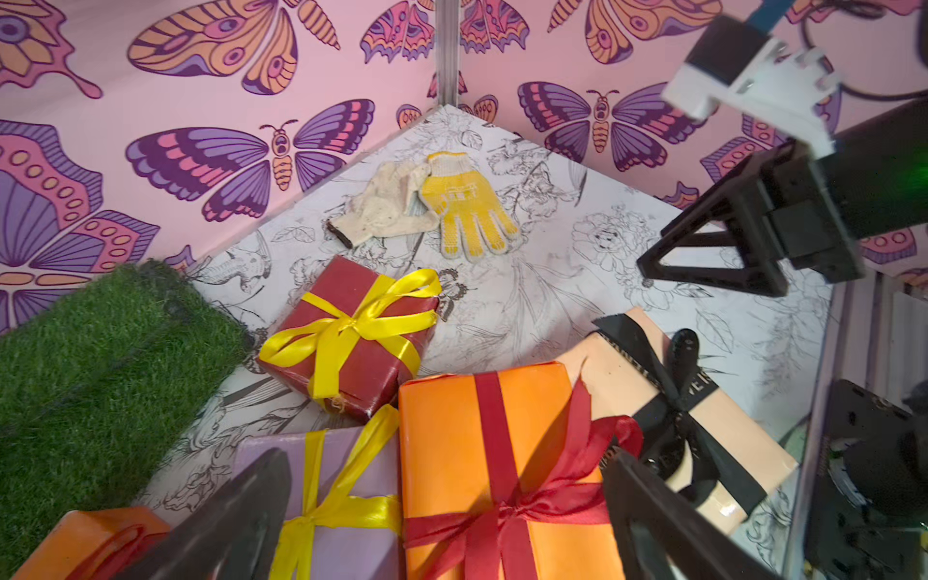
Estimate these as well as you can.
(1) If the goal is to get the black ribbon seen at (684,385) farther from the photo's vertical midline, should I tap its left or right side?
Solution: left
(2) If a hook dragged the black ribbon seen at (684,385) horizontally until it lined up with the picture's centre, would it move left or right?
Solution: left
